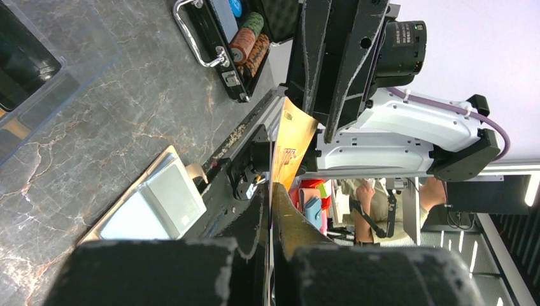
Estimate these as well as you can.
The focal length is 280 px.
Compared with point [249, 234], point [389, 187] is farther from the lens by 102 centimetres.
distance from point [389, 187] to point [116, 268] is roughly 117 centimetres
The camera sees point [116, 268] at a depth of 3 centimetres.
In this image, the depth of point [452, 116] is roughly 38 centimetres.
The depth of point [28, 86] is 21 centimetres.
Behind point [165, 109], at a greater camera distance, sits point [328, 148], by 14 centimetres.
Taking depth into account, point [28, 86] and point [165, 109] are 15 centimetres apart.
